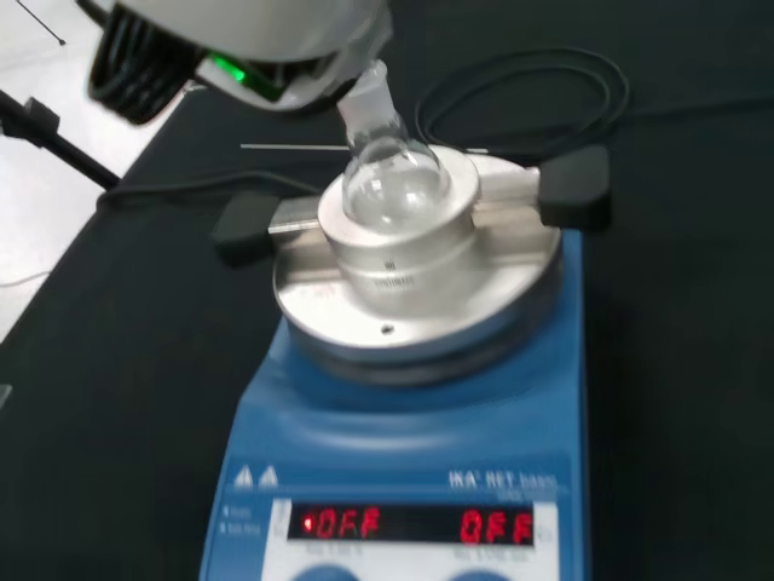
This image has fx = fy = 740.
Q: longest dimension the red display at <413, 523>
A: roughly 10 centimeters
